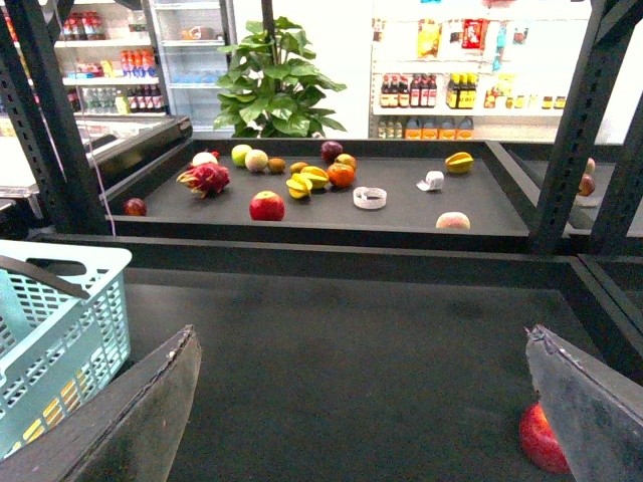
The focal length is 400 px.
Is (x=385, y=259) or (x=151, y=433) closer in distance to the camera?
(x=151, y=433)

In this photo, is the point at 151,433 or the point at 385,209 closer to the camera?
the point at 151,433

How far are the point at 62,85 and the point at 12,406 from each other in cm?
68.3

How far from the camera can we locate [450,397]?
594 millimetres

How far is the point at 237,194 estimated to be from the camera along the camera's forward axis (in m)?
1.26

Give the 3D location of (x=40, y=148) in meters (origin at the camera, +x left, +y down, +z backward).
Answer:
(0.597, -0.208, -0.840)

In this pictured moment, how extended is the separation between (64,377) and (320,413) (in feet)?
1.12

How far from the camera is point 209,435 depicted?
54.8 cm

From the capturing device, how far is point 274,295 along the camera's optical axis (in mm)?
813

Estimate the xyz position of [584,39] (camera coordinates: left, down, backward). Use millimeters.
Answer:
(-429, -338, -648)

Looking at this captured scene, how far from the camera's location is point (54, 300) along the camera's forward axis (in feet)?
1.82

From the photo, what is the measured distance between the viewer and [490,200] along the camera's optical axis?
3.874 ft

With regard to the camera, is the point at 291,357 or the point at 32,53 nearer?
the point at 291,357

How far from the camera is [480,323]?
0.73 meters

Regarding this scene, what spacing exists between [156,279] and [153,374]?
85.3 cm

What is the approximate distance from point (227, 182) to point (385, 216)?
1.702 feet

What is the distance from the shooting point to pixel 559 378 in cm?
8.6

